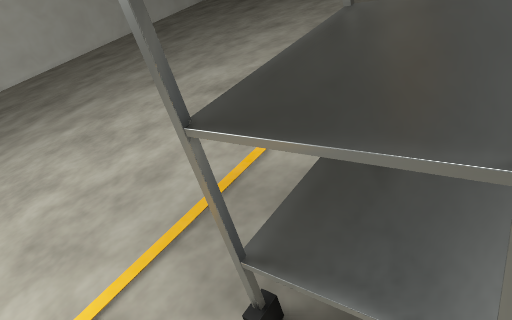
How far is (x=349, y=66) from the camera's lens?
2.163 ft

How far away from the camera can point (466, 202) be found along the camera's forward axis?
2.553 feet

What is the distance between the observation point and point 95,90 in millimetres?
3559

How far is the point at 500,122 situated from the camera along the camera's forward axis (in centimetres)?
40.3

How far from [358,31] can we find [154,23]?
20.928 ft

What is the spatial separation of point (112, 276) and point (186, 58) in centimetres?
279.0

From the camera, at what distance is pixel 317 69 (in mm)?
690

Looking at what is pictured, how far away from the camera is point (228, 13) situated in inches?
206.38

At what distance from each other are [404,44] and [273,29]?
3222mm

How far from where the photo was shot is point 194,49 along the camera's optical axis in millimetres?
3897

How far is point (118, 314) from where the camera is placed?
3.696ft

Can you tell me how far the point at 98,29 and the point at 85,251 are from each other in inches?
211.28

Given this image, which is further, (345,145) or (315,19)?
(315,19)

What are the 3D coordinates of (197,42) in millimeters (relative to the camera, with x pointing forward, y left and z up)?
(4153, 675, 1356)

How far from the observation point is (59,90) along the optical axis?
3.989 meters

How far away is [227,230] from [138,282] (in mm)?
632

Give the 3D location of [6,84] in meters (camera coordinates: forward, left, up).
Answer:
(4.950, 3.431, 1.038)

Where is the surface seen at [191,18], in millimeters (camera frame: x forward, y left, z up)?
(5787, 1037, 2275)

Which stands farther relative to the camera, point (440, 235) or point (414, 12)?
point (414, 12)

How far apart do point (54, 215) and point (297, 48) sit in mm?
1498

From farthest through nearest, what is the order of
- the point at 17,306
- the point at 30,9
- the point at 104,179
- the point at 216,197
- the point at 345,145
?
the point at 30,9
the point at 104,179
the point at 17,306
the point at 216,197
the point at 345,145

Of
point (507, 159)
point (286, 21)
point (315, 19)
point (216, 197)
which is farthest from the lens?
point (286, 21)

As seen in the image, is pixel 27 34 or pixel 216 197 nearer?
pixel 216 197
